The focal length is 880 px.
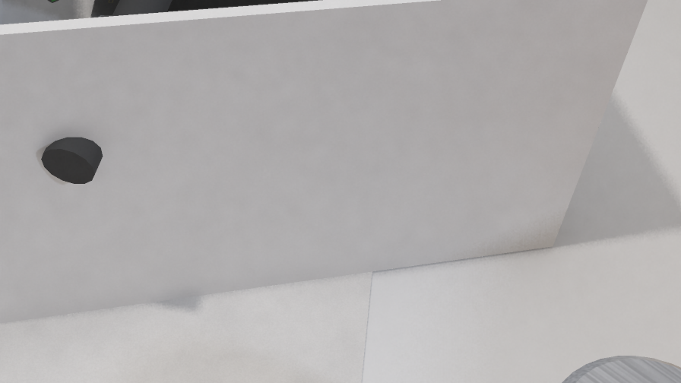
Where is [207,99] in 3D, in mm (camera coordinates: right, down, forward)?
(-53, -37, 353)

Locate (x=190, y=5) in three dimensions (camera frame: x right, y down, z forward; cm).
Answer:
(-8.9, -11.0, 52.5)

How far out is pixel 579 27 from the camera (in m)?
0.369

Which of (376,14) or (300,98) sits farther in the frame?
(300,98)

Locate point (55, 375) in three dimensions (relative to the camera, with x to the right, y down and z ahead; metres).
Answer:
(-0.132, 0.085, 0.411)

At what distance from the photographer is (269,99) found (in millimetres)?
360

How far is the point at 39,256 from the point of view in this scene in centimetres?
39.9

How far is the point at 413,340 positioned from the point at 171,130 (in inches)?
6.47

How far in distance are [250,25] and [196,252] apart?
5.25 inches

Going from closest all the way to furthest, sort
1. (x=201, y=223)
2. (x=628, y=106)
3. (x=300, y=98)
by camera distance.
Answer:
(x=300, y=98) → (x=201, y=223) → (x=628, y=106)

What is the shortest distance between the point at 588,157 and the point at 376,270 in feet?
0.532

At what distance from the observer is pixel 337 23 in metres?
0.339

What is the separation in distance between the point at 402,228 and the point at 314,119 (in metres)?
0.094

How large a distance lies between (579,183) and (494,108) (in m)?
0.150

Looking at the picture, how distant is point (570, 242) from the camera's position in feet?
1.605

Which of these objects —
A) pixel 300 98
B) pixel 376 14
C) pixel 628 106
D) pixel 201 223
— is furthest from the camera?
pixel 628 106

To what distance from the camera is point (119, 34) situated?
321 millimetres

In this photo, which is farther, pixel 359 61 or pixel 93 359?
pixel 93 359

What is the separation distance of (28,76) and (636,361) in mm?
241

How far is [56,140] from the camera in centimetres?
35.1

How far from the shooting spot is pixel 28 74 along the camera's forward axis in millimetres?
325

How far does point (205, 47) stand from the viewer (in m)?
0.334

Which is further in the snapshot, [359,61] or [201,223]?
[201,223]
